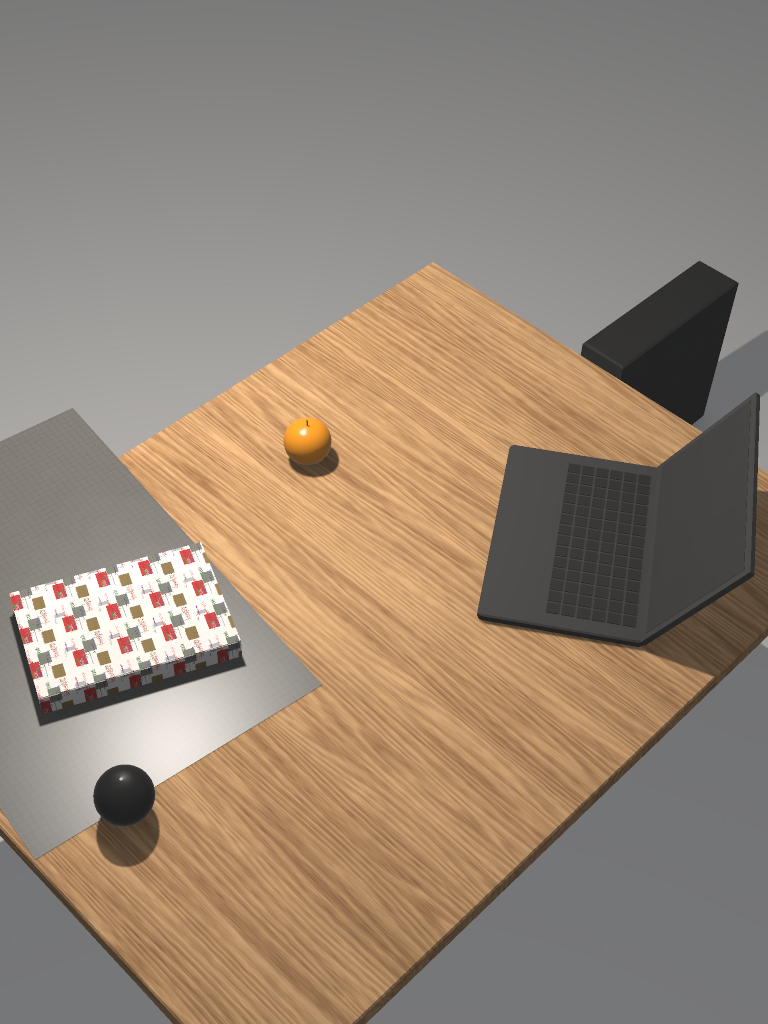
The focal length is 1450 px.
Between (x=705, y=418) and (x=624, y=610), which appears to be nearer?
(x=624, y=610)

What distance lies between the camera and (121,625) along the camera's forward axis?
174.0 cm

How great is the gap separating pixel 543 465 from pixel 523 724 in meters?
0.42

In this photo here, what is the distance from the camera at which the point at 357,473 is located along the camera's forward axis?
1.96m

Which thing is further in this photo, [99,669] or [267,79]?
[267,79]

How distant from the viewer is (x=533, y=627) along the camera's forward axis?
5.871 ft

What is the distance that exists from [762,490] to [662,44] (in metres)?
2.86

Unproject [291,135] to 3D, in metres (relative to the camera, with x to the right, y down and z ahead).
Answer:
(-0.258, -1.052, 4.046)

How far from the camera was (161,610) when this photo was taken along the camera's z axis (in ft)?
5.77

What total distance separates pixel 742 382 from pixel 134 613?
2061mm

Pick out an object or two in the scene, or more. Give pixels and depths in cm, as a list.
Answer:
- book [124, 626]: 174.0 cm

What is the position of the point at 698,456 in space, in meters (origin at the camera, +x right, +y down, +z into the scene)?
(0.410, -0.072, 1.886)

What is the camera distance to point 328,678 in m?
1.74

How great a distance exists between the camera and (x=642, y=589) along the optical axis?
182.6 centimetres

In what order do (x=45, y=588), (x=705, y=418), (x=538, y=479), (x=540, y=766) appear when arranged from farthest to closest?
(x=705, y=418) → (x=538, y=479) → (x=45, y=588) → (x=540, y=766)

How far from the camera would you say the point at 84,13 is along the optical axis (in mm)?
4457

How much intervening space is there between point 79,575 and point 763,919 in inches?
54.85

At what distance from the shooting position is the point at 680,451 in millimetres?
1938
